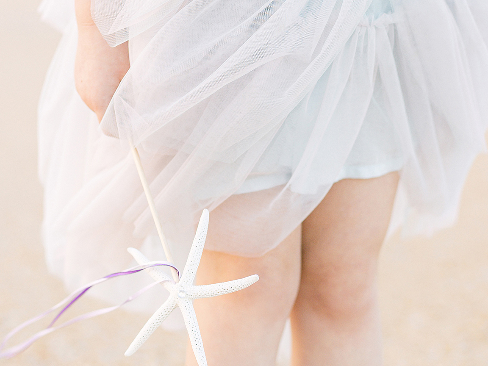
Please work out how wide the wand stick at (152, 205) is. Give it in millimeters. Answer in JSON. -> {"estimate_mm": 5}
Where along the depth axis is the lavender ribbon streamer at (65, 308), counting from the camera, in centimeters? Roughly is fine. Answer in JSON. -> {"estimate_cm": 141}
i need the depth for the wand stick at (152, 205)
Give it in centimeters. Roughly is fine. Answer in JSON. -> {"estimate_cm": 137}
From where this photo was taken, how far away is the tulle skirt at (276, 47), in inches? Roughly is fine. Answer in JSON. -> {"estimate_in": 52}
